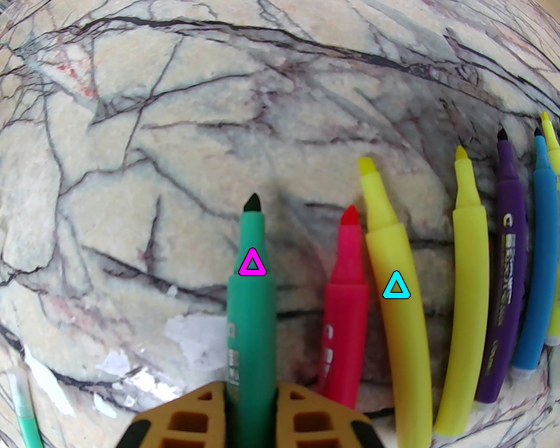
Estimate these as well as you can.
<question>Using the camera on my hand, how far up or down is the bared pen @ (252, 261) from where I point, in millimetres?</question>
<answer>up 38 mm</answer>
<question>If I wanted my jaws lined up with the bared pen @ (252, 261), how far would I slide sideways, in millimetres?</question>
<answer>left 2 mm</answer>
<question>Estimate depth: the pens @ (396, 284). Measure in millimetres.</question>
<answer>86 mm</answer>
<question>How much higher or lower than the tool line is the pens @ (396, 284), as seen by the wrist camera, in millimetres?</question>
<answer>up 28 mm</answer>
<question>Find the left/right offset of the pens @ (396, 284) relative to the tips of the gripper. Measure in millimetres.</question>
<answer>right 45 mm</answer>
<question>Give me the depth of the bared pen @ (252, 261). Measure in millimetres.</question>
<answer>84 mm</answer>
